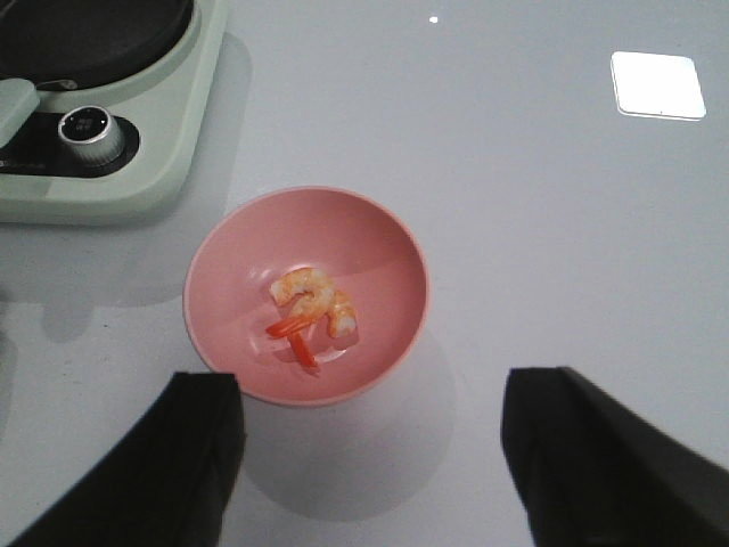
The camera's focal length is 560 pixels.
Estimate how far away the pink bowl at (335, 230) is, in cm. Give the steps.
Physical size ≈ 13.2 cm
Edge pixels: (214, 228), (399, 361)
Size in the image = √((399 − 214)² + (361 − 228)²) = 228 px
Depth = focal length × physical size / size in the image = 560 × 13.2 / 228 = 32.4 cm
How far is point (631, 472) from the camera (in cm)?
7.9
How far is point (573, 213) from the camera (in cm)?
40.8
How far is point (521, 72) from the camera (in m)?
0.481
